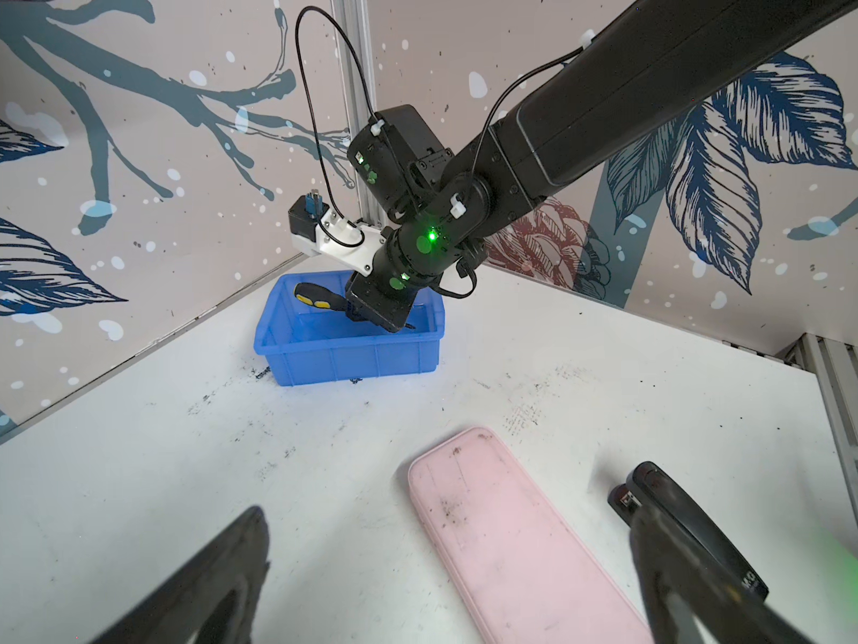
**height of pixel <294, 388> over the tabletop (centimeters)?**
0.0

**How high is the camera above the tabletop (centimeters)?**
31.6

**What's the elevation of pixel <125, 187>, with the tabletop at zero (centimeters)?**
15.6

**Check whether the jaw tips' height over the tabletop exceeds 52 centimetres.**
No

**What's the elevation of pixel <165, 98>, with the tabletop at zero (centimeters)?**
23.0

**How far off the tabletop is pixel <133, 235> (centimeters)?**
10.6

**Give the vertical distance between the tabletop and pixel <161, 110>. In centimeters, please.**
22.0

